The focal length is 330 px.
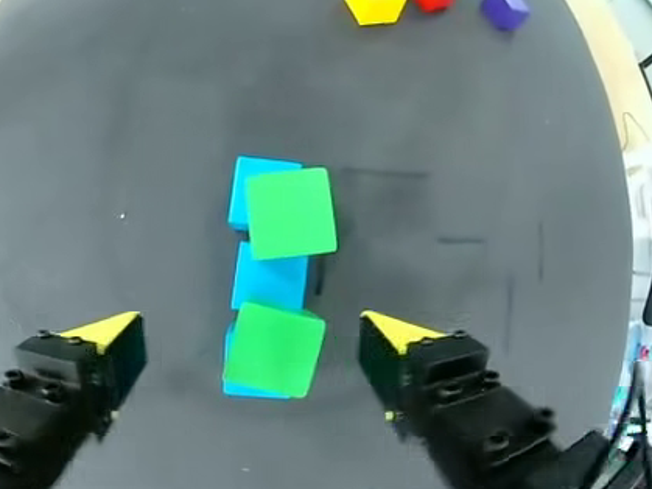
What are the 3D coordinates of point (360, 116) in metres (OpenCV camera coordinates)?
(0.022, -0.074, 0.182)

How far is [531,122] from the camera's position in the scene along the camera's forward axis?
0.686ft

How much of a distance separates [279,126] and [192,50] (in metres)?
0.08

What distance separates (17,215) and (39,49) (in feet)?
0.45

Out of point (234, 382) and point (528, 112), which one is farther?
point (528, 112)

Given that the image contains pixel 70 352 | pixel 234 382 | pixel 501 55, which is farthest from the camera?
pixel 501 55

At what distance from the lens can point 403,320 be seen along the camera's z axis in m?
0.18

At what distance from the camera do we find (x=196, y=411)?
15.4 centimetres

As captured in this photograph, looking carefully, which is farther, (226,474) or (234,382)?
(226,474)

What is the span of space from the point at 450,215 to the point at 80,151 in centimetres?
22.6

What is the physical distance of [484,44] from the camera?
20.9 cm

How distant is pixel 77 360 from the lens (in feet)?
0.18

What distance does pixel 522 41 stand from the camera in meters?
0.22

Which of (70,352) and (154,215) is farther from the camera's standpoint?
(154,215)

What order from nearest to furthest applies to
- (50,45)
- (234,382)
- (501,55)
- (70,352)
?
(70,352)
(234,382)
(50,45)
(501,55)

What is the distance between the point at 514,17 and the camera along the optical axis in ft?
0.65

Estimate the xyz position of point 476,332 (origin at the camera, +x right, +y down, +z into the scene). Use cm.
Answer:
(9.6, 5.6, 18.6)

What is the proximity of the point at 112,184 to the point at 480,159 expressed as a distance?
22.6 centimetres

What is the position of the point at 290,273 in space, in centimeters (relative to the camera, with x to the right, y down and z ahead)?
(-1.5, 1.2, 14.0)

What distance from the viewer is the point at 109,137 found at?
6.08 inches

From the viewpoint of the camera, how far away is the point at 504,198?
0.20m

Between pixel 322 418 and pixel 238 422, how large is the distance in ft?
0.15

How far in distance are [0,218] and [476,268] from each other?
30.8cm
